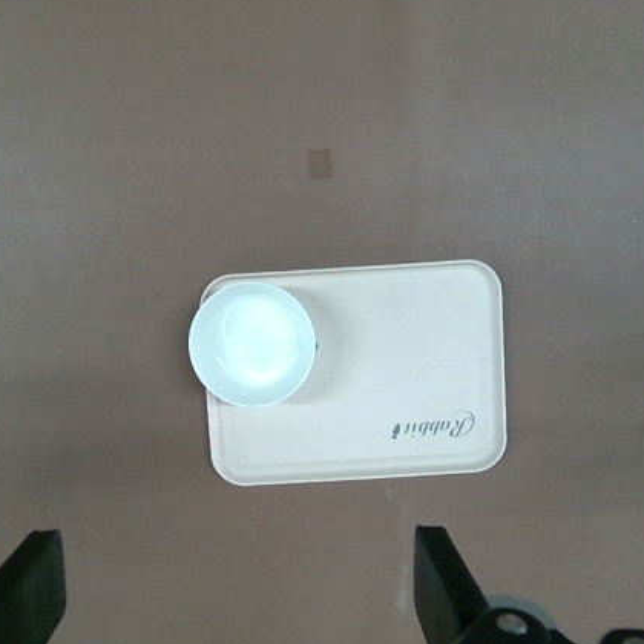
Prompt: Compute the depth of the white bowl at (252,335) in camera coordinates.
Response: Approximately 59.3 cm.

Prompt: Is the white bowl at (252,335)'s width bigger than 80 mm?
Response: Yes.

